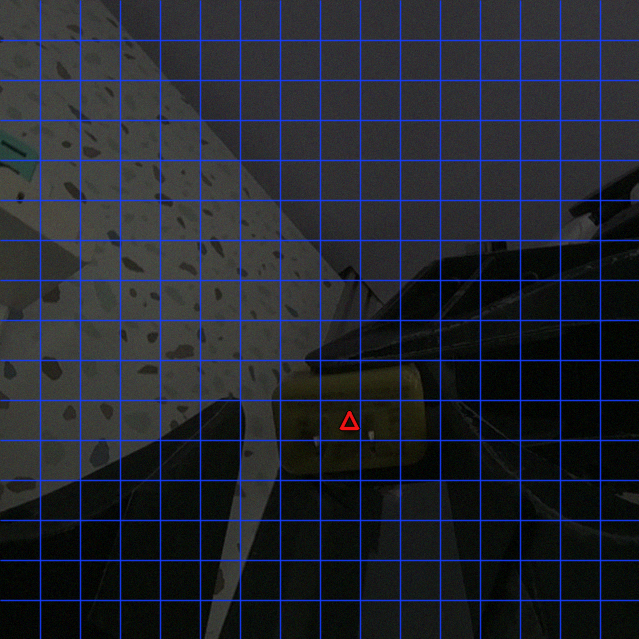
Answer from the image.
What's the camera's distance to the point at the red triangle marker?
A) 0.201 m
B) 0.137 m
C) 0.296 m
B
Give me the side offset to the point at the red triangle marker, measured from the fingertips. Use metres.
Right: 0.003 m
